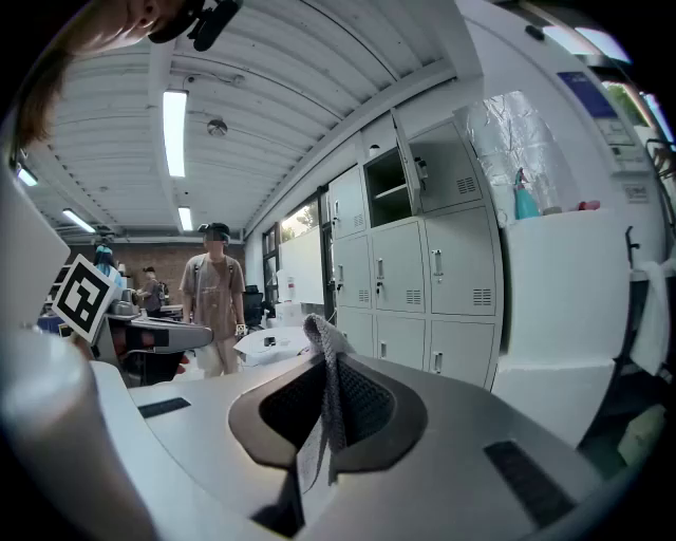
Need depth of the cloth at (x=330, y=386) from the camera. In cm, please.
about 9.5 centimeters
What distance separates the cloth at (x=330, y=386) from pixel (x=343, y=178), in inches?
about 47.5 inches
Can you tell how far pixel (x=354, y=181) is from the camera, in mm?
about 969 millimeters
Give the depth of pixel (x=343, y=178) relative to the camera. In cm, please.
about 104.0 centimeters
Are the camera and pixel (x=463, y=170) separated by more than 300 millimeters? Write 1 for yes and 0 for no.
1
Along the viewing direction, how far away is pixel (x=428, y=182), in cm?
about 64.0 centimeters
